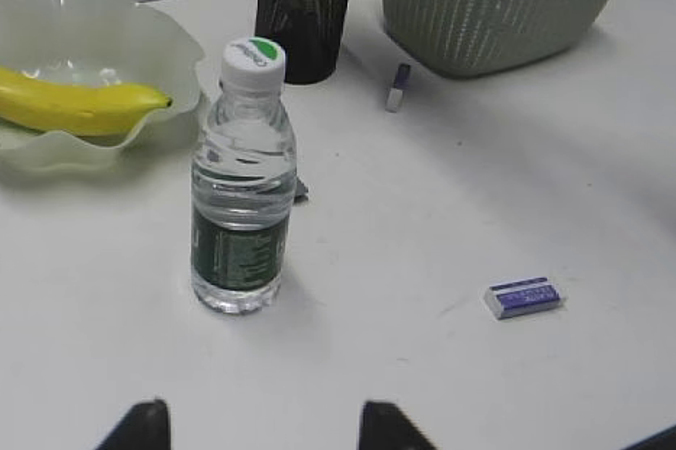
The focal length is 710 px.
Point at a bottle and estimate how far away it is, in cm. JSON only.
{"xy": [243, 165], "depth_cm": 36.9}
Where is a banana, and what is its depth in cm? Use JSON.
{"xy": [41, 106], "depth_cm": 53.3}
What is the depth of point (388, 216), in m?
0.53
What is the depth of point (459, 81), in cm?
65.5
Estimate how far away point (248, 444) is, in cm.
39.2
